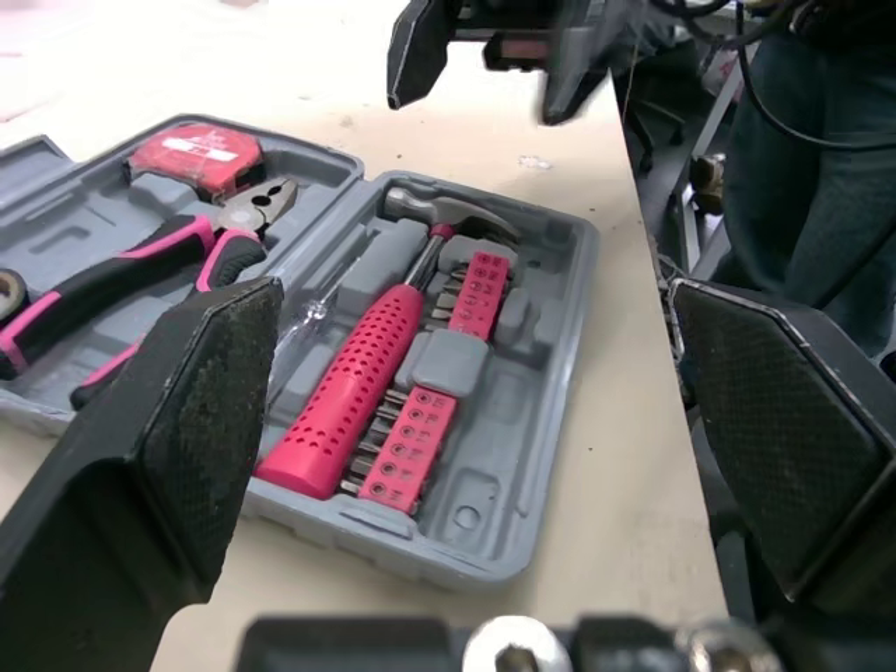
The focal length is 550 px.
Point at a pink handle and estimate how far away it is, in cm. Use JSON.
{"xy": [305, 462], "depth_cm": 15.6}
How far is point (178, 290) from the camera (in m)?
0.225
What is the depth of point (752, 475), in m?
0.075
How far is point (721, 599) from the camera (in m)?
0.157
